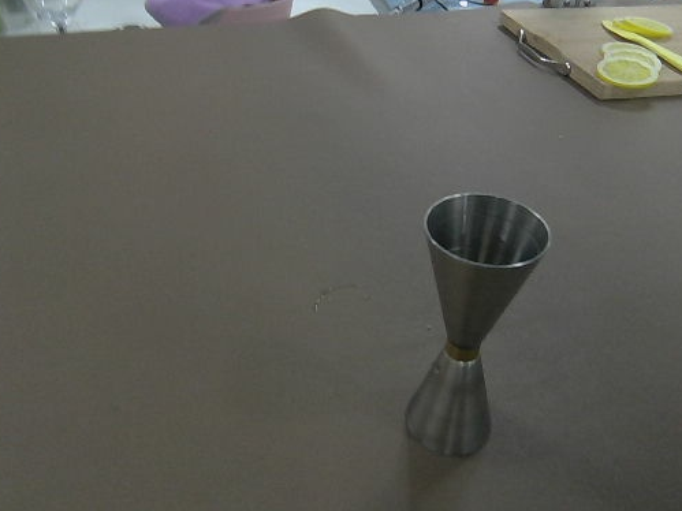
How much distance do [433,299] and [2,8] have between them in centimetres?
70.6

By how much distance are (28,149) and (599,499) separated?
1.517 ft

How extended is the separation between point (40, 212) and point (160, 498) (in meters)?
0.24

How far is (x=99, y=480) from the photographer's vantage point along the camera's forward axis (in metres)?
0.28

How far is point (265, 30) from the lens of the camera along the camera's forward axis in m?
0.73

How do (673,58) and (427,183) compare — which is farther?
(673,58)

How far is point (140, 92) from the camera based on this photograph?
1.941 feet

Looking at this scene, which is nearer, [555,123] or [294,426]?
[294,426]

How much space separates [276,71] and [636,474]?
49.6 centimetres

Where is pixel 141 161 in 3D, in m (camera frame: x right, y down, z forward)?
(-0.152, -0.072, 0.493)

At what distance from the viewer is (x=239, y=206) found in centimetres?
44.7

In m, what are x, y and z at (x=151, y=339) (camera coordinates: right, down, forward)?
(-0.101, 0.045, 0.347)

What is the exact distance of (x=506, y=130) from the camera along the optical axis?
0.55 metres

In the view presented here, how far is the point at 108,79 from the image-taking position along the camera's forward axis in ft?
2.00

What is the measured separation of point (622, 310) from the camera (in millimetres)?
370

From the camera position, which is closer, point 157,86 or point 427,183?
point 427,183

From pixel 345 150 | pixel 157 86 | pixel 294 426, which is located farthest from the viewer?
pixel 157 86

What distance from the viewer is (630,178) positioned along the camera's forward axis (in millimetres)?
491

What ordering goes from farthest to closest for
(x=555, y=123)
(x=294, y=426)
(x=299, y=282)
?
1. (x=555, y=123)
2. (x=299, y=282)
3. (x=294, y=426)

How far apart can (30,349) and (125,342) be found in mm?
47

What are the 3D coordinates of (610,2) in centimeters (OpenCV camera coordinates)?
(37.3, -35.1, 85.0)

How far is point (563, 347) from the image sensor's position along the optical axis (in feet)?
1.13

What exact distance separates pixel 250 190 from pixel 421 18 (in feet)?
1.45
